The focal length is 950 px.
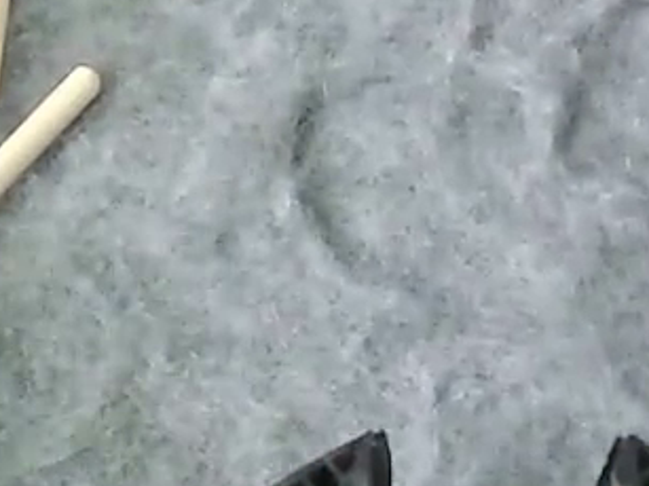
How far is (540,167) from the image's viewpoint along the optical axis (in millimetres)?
162

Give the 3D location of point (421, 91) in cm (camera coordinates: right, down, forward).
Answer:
(1.7, -2.7, 17.1)

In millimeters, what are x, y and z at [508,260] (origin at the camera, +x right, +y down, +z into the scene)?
(31, 3, 157)

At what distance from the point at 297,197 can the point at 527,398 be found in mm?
53

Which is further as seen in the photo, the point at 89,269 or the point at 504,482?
the point at 89,269

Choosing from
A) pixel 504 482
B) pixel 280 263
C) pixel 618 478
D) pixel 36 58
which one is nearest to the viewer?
pixel 618 478

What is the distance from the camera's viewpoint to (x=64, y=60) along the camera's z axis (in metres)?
0.19

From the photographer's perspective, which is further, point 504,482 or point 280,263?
point 280,263

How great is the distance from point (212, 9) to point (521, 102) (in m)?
0.06

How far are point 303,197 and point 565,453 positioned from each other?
0.06 meters

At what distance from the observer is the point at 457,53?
17.3cm

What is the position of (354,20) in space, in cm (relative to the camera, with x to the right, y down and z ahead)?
(0.6, -4.1, 17.9)

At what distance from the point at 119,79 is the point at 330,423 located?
0.251ft

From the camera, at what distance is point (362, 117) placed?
0.17 metres

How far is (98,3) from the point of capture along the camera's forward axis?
0.19m

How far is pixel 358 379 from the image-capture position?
0.16m

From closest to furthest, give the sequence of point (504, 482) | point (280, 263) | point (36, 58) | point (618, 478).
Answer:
1. point (618, 478)
2. point (504, 482)
3. point (280, 263)
4. point (36, 58)

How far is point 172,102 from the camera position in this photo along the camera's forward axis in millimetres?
181

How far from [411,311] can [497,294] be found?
0.01m

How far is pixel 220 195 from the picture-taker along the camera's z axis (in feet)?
0.57

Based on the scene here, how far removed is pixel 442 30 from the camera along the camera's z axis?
0.574 feet

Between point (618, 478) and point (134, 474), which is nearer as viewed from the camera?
point (618, 478)

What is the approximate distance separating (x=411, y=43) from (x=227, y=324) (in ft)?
0.20
